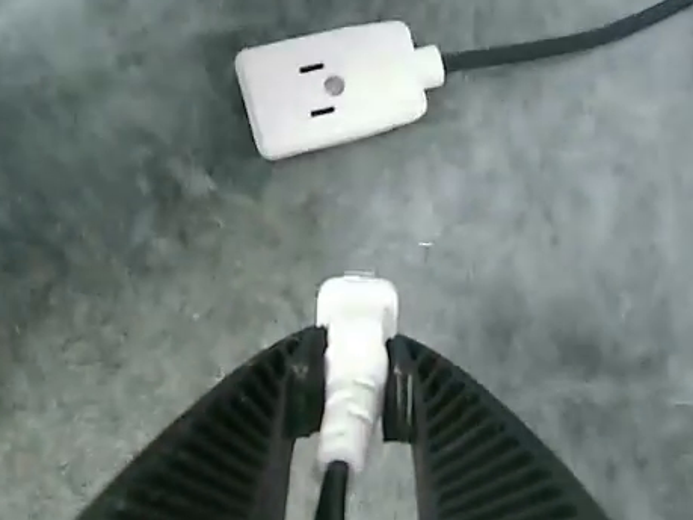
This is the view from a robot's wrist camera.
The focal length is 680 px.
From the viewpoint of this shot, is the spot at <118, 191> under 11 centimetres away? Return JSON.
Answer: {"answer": false}
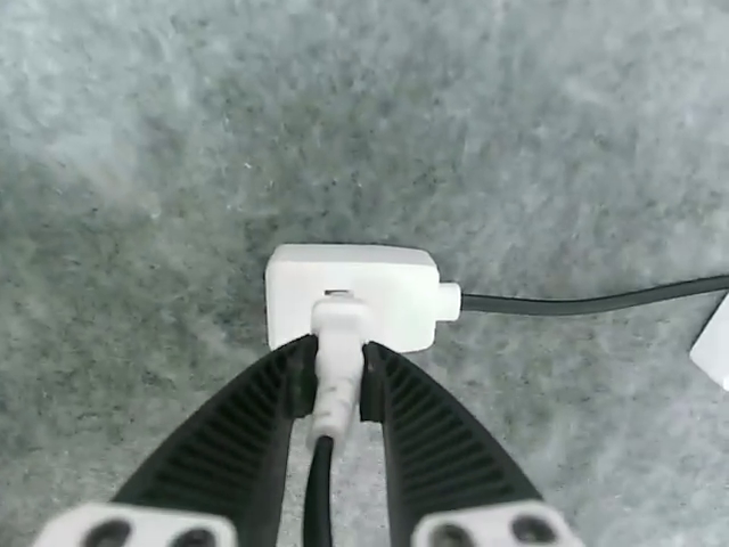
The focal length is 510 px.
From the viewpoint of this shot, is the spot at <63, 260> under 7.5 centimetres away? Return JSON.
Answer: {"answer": false}
